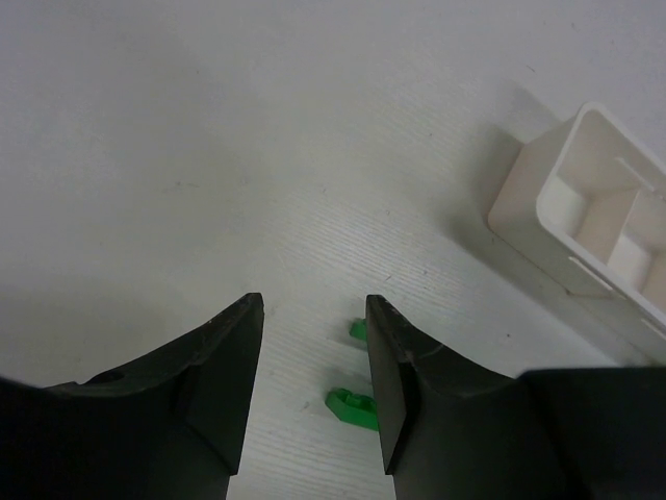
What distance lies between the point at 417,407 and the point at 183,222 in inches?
8.15

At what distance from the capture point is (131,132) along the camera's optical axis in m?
0.23

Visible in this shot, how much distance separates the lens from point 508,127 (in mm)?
316

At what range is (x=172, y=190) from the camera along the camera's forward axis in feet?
0.79

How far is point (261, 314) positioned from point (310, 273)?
0.365ft

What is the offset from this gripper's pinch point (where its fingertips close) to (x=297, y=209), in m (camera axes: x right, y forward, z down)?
(-0.019, 0.112, -0.046)

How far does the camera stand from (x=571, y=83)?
338 mm

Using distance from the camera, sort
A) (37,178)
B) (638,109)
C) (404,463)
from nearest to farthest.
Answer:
(404,463)
(37,178)
(638,109)

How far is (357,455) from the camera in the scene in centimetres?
26.8

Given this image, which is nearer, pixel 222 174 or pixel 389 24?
pixel 222 174

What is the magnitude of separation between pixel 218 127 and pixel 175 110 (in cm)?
2.6

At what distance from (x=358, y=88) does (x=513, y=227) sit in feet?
0.47

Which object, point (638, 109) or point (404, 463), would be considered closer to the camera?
point (404, 463)

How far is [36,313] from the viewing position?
216 mm

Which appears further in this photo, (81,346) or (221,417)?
(81,346)

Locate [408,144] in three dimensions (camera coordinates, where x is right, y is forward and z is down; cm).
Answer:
(5.2, 28.8, -7.9)

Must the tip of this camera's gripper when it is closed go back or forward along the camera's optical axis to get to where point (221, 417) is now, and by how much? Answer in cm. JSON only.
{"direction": "back", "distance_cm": 5.5}

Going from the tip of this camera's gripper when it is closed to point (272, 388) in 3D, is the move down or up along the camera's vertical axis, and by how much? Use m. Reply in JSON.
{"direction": "down", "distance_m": 0.066}

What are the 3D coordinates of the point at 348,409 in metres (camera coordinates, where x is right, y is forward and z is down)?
(0.008, 0.237, 0.090)

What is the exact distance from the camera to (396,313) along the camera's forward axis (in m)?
0.12

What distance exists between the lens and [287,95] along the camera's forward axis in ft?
0.86

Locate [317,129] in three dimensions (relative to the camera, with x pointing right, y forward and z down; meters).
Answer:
(-0.011, 0.268, -0.083)

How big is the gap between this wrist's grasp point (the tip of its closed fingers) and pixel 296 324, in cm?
11.4

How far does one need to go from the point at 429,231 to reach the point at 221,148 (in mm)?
151

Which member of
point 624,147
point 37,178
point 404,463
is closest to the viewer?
point 404,463

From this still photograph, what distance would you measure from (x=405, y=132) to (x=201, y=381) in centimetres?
24.8

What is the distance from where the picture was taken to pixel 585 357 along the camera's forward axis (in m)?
0.33
